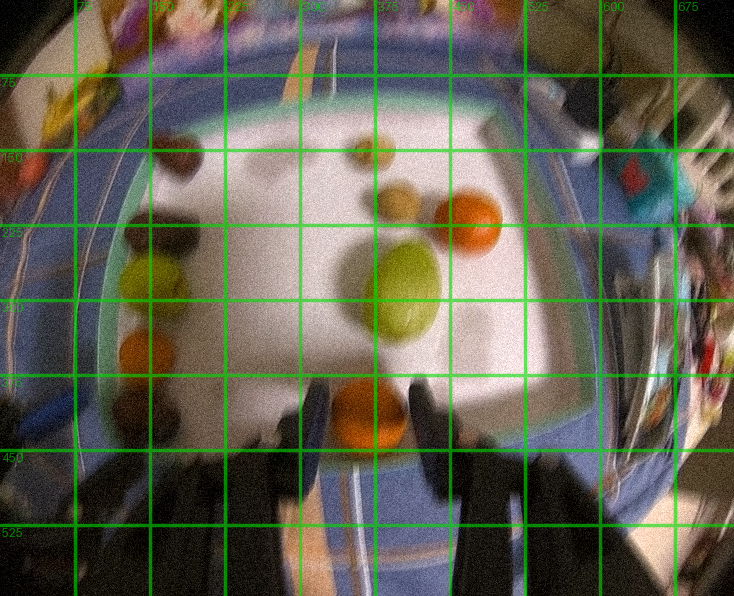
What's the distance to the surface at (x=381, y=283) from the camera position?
4.8 in.
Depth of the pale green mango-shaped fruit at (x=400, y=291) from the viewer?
Depth: 4.7 in.
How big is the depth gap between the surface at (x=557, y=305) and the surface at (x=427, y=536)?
Something like 1.1 in.
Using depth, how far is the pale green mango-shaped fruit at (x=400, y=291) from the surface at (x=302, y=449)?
Looks like 2.9 in.
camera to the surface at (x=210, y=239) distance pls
It's roughly 6.3 in from the lens.
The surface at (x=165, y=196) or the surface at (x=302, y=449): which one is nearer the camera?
The surface at (x=302, y=449) is nearer the lens.
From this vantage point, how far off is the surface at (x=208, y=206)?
Estimated at 6.5 in.
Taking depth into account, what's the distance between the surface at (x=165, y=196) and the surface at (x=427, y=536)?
Around 11.8 in.
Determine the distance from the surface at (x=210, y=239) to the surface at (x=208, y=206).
Roughly 1.1 in.
